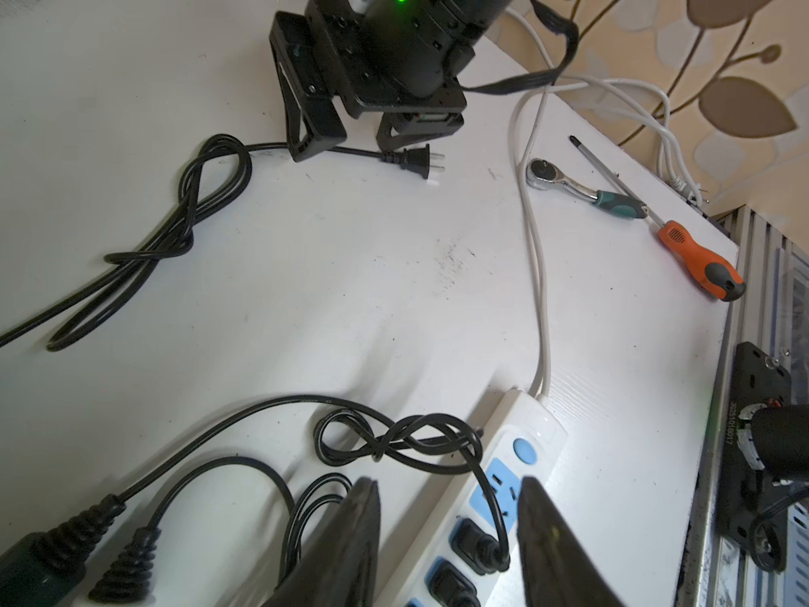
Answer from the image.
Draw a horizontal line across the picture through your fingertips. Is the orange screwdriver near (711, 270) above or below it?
above
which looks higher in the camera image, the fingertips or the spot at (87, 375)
the spot at (87, 375)
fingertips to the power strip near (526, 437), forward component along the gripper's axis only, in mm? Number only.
117
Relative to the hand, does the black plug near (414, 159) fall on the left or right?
left
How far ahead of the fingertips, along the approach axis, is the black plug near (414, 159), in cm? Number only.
28
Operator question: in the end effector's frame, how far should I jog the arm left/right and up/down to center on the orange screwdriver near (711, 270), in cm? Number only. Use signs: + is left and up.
-29, -5
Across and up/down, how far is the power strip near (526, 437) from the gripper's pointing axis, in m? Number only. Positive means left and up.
-0.06, -0.11
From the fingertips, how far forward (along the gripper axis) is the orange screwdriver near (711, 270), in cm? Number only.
29
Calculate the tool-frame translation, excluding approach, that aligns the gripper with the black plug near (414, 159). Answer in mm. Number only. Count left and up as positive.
31, 56
